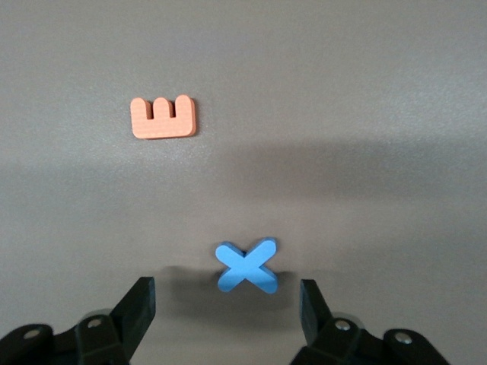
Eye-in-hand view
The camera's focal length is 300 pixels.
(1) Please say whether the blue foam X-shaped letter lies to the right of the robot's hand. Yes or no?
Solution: yes
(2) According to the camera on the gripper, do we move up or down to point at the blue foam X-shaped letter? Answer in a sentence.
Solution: The gripper, to aim squarely at the blue foam X-shaped letter, must move in the image up.
